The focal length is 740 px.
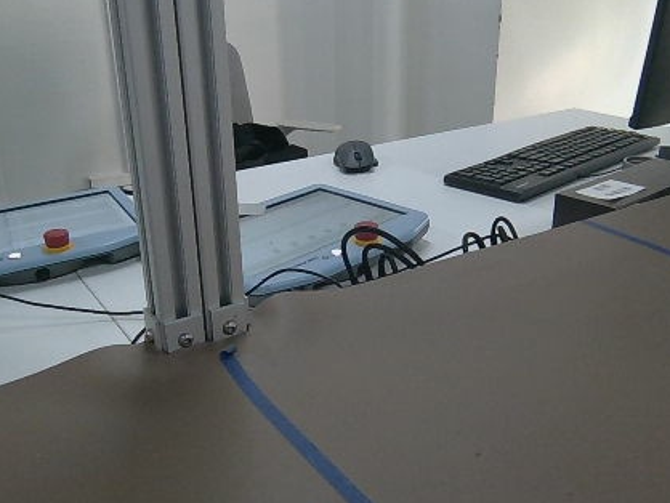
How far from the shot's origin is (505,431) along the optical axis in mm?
416

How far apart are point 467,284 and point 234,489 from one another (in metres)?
0.29

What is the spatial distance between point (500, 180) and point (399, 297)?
56.9cm

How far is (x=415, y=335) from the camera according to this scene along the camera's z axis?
0.52m

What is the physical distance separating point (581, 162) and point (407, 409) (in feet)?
2.73

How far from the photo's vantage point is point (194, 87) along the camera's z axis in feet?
1.45

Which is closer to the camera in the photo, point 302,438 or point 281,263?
point 302,438

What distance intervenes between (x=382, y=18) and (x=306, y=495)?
6.989ft

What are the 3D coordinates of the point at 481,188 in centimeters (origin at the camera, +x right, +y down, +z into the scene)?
(21.1, -9.1, 108.7)

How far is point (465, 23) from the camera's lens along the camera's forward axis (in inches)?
86.29

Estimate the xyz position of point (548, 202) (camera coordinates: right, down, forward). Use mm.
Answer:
(295, -67, 1045)

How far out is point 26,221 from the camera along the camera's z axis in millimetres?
938

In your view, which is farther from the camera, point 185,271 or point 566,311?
point 566,311

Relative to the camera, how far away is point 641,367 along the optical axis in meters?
0.48

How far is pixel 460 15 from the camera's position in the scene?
2195mm

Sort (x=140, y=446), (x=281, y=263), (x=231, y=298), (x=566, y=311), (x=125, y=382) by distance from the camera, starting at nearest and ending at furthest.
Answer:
(x=140, y=446)
(x=125, y=382)
(x=231, y=298)
(x=566, y=311)
(x=281, y=263)

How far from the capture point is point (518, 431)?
0.42m

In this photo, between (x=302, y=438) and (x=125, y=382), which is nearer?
(x=302, y=438)

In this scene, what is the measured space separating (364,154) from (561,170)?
0.30m

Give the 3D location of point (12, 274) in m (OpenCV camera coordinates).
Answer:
(-0.355, 0.025, 0.805)

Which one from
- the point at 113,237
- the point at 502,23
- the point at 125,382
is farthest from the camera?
the point at 502,23

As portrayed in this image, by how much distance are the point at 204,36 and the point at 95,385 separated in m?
0.22

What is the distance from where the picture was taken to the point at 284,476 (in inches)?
15.01
